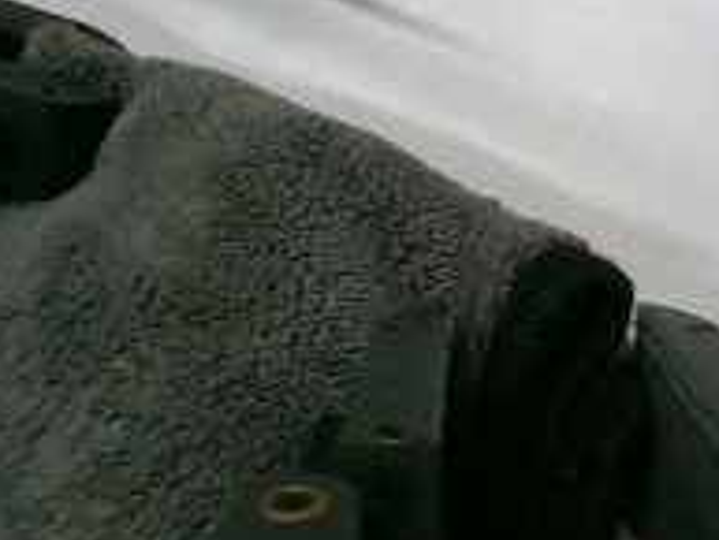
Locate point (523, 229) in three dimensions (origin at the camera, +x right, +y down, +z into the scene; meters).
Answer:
(0.019, -0.005, 0.094)

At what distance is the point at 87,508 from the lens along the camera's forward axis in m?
0.102

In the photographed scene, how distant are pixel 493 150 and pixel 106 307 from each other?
0.069m

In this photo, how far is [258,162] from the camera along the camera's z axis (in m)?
0.121

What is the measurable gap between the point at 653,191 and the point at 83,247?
0.090 m

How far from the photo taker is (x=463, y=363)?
89 mm

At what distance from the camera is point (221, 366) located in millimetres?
104

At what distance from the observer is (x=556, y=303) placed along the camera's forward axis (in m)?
0.086

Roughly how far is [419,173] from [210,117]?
0.044 m

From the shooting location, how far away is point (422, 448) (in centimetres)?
6.7

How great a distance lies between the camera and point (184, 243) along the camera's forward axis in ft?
0.389

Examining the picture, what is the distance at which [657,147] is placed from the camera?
0.129m

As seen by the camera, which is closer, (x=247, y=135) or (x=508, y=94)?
(x=247, y=135)

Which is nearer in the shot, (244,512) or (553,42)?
(244,512)

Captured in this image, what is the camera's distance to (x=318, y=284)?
10.4 centimetres

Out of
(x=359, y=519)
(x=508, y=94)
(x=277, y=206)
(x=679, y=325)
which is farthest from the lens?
(x=508, y=94)

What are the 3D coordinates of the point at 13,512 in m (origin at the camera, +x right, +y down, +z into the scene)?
(-0.043, 0.031, 0.107)

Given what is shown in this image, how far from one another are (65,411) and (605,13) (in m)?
0.113

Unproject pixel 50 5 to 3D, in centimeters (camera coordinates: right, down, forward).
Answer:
(-8.1, -7.0, 23.4)

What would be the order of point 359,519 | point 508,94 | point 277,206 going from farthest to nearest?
point 508,94 > point 277,206 > point 359,519

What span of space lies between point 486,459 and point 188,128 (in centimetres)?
7.9

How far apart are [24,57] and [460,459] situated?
0.129 m

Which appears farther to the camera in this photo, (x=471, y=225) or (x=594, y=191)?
(x=594, y=191)
